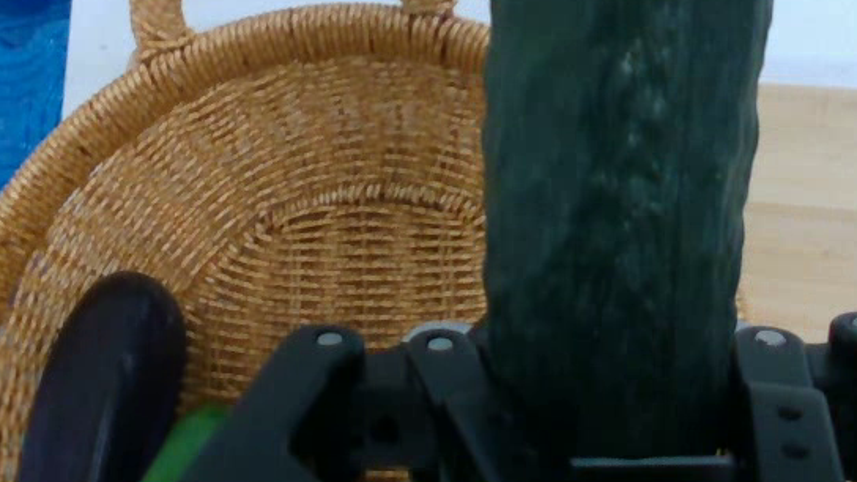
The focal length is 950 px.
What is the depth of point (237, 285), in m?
0.37
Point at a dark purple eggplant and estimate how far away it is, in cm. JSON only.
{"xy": [92, 430], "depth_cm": 31.5}
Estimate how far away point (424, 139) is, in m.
0.35
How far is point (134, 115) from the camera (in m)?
0.33
